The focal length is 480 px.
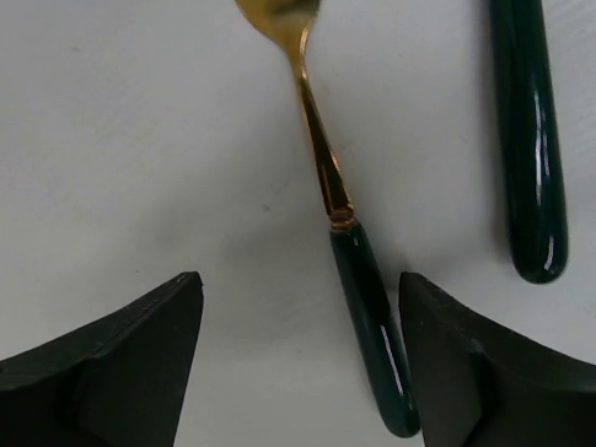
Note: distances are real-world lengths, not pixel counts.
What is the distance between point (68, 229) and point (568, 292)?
0.538 feet

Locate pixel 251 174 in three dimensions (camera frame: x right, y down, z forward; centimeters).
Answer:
(-1.4, -1.4, 14.5)

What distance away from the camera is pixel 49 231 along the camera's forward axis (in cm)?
17.2

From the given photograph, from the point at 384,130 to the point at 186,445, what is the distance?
160 mm

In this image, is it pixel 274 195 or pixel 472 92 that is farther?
pixel 274 195

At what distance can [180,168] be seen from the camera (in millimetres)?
149

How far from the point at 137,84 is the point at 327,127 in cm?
5.7

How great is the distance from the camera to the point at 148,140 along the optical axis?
0.485ft

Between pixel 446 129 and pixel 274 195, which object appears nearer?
pixel 446 129

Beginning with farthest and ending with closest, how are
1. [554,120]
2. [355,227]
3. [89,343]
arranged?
1. [355,227]
2. [554,120]
3. [89,343]

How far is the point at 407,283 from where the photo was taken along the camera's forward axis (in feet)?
0.436

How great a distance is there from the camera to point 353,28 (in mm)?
121

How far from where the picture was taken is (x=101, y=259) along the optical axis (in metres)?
0.172

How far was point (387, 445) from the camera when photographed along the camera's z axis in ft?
0.592

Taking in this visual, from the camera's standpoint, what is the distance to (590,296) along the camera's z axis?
13.7 centimetres

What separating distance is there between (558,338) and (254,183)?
0.345 ft

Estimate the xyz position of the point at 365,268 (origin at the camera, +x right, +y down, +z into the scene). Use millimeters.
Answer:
(20, 13, 141)

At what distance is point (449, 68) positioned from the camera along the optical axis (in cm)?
11.9

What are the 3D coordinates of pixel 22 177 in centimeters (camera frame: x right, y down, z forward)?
(-9.3, -1.5, 16.4)

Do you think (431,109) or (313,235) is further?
(313,235)

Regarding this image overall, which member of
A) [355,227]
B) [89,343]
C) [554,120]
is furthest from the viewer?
[355,227]

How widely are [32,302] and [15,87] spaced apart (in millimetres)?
84

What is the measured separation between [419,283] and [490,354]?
4.9 cm
